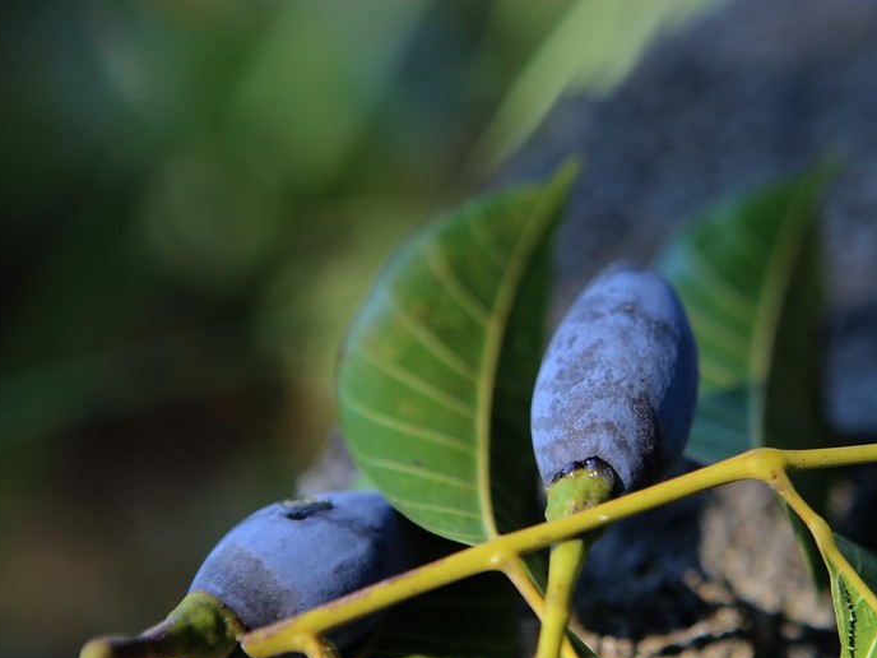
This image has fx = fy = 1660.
1. How far is it from the small green calyx at pixel <202, 630> over to the ripe dark purple fruit at pixel <618, 381>?
Best guess: 2.9 centimetres.
2. How far does the spot at <659, 585> sit from the fruit stalk at pixel <565, 570>?
It comes to 3.6 centimetres.
3. i need the depth for the small green calyx at pixel <202, 630>
I'd say 9.6 centimetres.
4. If I'm looking through this camera, how far away is the fruit stalk at pixel <565, 570>?
Maybe 9.4 centimetres.
5. I want to know how far the ripe dark purple fruit at pixel <618, 381> is from the camera.
10.2 centimetres, roughly.
6. How much distance separates the camera from the spot at <300, 542>?
That's 10.2 centimetres.
